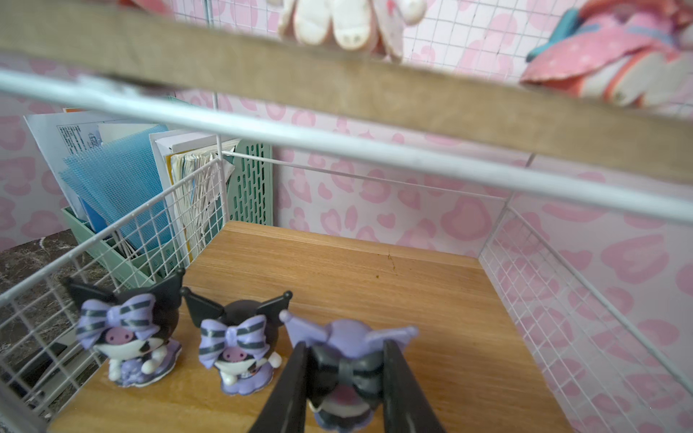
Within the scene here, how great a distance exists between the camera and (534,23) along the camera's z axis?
0.893 feet

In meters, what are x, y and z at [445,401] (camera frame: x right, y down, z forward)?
(0.064, 0.108, 0.152)

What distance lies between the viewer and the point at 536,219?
335mm

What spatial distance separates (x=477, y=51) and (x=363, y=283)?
0.306 m

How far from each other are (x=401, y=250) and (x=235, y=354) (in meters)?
0.197

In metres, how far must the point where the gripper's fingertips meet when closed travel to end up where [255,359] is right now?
0.053

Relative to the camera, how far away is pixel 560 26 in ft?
0.244

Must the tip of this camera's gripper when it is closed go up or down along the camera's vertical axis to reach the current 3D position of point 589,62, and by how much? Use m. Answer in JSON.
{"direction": "up", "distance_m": 0.089}

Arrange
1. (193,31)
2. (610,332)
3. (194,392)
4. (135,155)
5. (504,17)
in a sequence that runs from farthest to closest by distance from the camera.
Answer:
(135,155)
(610,332)
(504,17)
(194,392)
(193,31)

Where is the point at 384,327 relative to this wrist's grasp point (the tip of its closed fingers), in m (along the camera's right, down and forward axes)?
(0.031, 0.030, 0.095)

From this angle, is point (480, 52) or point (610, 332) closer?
point (480, 52)

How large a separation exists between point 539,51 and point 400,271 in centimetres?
19.5

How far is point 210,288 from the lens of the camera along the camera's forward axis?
199 mm

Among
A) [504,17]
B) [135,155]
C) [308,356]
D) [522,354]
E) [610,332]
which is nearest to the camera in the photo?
[308,356]

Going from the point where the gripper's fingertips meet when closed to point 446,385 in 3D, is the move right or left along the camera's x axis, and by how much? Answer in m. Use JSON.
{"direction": "right", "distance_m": 0.067}

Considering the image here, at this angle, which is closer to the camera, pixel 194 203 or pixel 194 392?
pixel 194 392

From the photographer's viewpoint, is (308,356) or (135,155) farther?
(135,155)

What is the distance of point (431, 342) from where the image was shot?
185 mm

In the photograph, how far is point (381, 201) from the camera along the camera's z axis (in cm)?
45.1

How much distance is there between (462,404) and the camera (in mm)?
152

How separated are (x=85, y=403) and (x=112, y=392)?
1.1 centimetres

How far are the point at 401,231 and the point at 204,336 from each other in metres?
0.380

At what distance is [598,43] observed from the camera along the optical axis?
64 millimetres

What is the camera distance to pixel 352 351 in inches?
3.61

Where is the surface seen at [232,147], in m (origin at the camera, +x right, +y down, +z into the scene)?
(-0.190, -0.111, 0.413)

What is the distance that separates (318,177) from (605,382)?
556 millimetres

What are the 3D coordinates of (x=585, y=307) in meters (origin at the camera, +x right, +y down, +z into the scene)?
(0.338, 0.118, 0.338)
